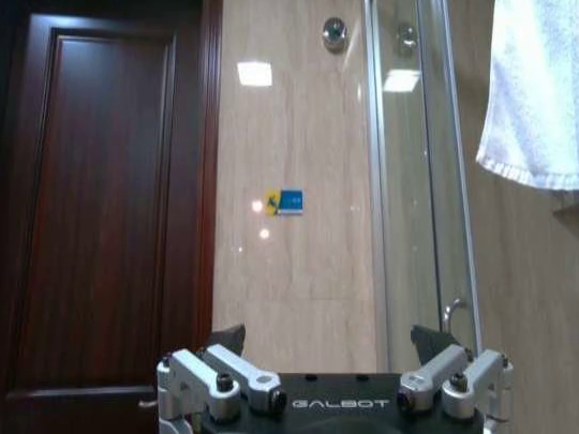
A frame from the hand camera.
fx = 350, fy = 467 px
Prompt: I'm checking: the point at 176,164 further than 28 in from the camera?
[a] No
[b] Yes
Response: b

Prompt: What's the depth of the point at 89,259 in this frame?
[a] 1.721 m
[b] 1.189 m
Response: b

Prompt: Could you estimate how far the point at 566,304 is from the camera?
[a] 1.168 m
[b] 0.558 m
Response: a

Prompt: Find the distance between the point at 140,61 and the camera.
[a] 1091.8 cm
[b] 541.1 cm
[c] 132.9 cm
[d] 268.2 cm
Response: c

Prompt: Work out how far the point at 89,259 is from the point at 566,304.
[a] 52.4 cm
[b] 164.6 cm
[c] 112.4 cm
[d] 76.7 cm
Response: b

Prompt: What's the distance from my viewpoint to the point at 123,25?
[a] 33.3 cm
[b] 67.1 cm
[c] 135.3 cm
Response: c

